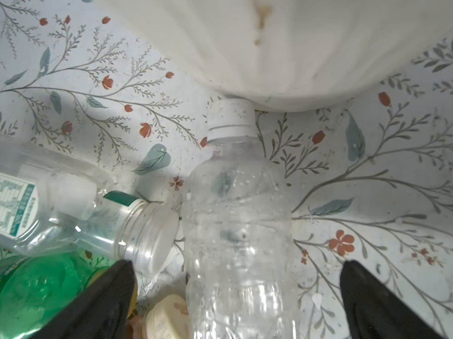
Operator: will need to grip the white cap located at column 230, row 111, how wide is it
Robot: The white cap located at column 230, row 111: about 1.1 inches.
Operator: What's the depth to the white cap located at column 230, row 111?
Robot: Its depth is about 5.2 inches.
